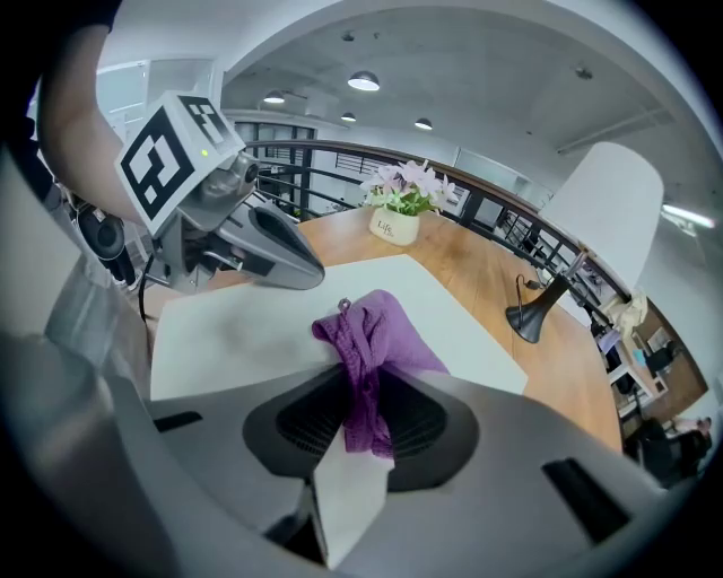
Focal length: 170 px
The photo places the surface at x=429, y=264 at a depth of 0.386 m.
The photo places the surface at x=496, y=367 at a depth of 0.141 m.
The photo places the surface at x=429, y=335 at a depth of 0.160 m.
